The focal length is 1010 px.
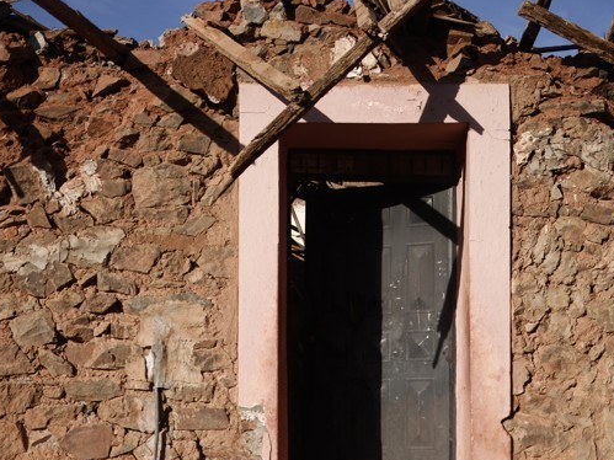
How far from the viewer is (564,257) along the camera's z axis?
5.49 m

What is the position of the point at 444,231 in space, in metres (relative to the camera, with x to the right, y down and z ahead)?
(0.82, 0.01, 6.01)

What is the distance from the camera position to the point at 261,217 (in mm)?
5481

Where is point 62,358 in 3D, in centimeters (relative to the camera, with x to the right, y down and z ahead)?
(-131, 69, 533)

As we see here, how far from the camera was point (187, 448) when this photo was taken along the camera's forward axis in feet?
17.3

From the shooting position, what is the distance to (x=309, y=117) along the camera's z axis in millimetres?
5566

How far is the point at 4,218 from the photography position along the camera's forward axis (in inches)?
215

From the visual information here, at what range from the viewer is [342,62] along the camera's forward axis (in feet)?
17.2

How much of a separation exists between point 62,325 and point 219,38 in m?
1.76

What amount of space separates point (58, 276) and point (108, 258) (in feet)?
0.93

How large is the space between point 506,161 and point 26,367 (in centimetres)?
282

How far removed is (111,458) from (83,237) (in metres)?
1.19

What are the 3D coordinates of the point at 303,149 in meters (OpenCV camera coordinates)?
(-0.02, -0.47, 6.01)

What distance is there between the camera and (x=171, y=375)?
17.5ft

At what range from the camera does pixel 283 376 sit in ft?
17.9

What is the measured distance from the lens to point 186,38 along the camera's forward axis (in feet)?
18.6

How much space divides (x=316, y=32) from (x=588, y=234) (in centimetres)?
187

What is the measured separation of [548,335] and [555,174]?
0.89 m
